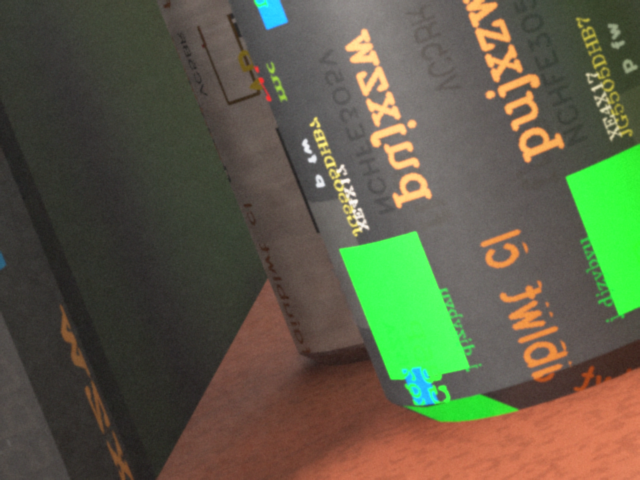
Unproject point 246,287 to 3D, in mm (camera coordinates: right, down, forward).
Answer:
(-22, 14, 708)

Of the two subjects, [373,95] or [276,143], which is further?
[276,143]

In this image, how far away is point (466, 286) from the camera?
41.9 centimetres

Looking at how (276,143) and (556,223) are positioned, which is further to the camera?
(276,143)

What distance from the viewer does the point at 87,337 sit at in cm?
49.5

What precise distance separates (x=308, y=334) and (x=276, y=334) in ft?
0.287

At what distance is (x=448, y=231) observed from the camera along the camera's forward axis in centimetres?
41.7

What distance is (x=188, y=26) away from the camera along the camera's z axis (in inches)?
21.08

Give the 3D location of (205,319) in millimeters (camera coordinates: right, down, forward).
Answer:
(-30, 21, 622)

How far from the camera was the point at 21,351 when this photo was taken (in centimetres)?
41.0

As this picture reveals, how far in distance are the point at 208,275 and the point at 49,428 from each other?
0.245 m

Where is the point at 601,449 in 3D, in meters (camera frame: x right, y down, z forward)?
(0.045, 0.033, 0.377)

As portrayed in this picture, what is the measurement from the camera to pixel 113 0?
0.669 m

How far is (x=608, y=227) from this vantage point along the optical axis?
0.415 meters

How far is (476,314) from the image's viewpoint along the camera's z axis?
41.9 cm

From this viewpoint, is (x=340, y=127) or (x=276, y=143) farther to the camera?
(x=276, y=143)

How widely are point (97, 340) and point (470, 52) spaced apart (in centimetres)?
12.4

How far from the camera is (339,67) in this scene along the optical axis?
0.418m

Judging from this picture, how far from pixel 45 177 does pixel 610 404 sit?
15.1 cm

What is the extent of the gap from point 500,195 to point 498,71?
2.2 centimetres

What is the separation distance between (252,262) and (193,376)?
0.162 metres
